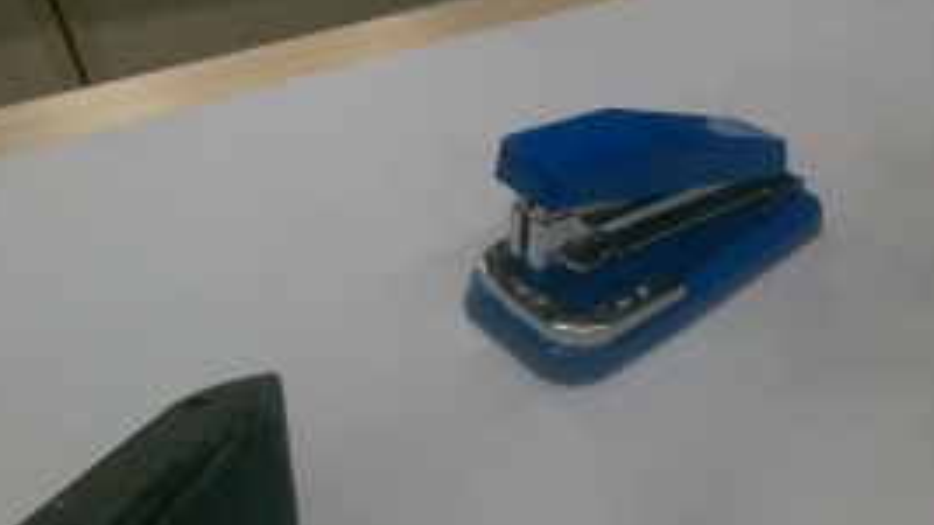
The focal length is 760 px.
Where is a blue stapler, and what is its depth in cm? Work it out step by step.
Position in the image: (662, 208)
Opposite edges: (557, 124), (687, 319)
Size in the image = √((687 − 557)² + (319 − 124)²) = 234 px
Physical size ≈ 7.0 cm
Depth = focal length × physical size ÷ size in the image = 760 × 7.0 ÷ 234 = 22.7 cm
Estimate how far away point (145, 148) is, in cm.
30.4
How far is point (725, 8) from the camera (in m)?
0.452
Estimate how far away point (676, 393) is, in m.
0.216
